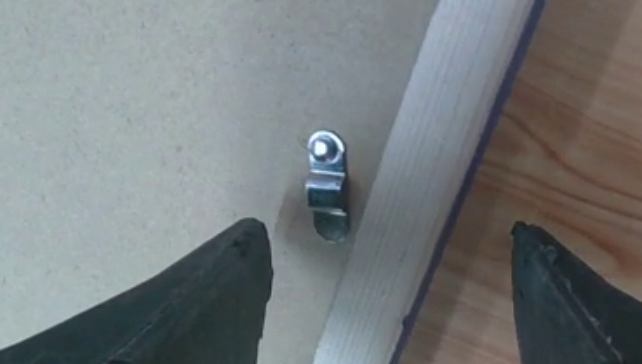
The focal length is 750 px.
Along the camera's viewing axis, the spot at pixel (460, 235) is 15 cm out.
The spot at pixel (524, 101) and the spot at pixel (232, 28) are 6 cm apart.
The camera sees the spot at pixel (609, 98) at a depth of 13 cm.
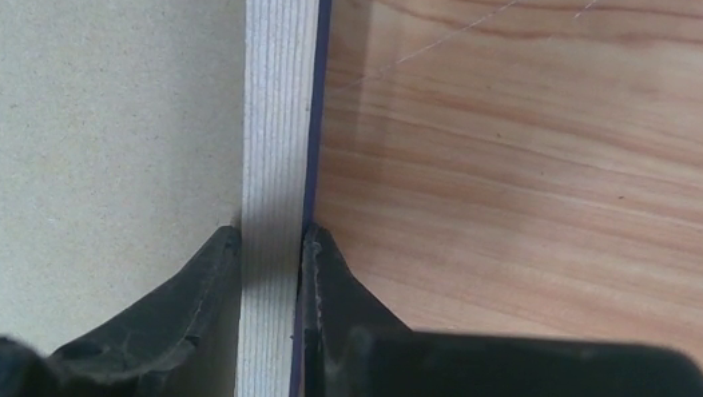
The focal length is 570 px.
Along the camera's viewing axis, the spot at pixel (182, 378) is 7 cm out.
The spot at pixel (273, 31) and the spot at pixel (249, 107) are 2 cm apart.
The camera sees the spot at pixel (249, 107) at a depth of 13 cm.
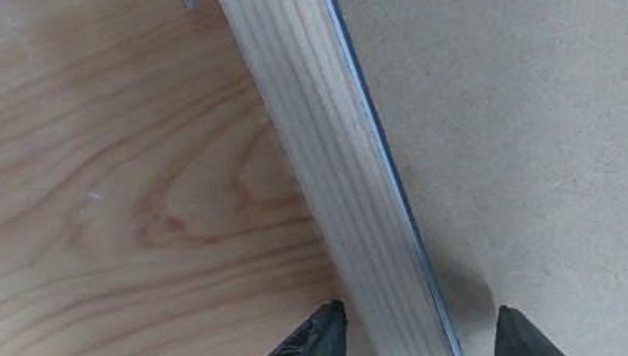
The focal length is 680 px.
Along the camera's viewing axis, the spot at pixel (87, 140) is 13 cm out.
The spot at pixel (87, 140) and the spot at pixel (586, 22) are 10 cm apart.
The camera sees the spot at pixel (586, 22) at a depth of 13 cm.
